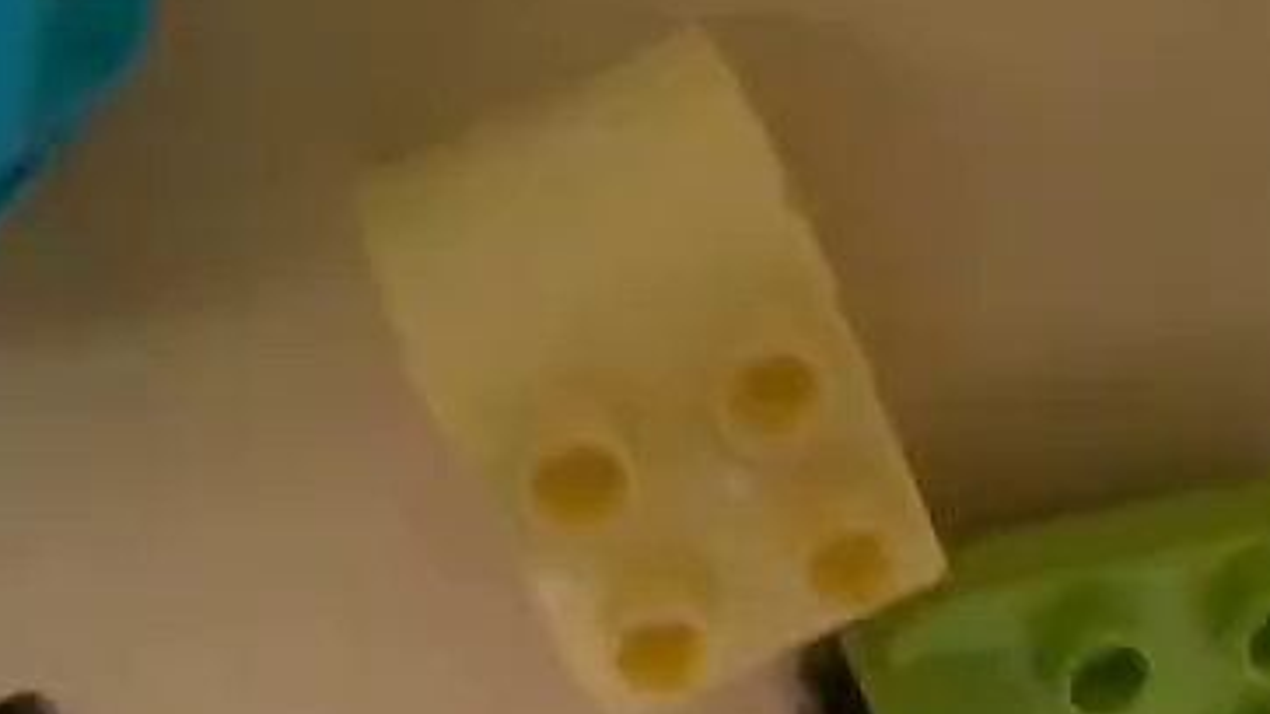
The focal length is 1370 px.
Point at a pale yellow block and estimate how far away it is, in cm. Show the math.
Pixel: (607, 288)
Edge pixels: (524, 109), (771, 654)
Span in the image = √((771 - 524)² + (654 - 109)²) = 598 px
True span ≈ 5.1 cm
Distance from the camera = focal length × true span / span in the image = 1370 × 5.1 / 598 = 11.7 cm
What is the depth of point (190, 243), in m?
0.119
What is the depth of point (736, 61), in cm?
12.2
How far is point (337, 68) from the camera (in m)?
0.117
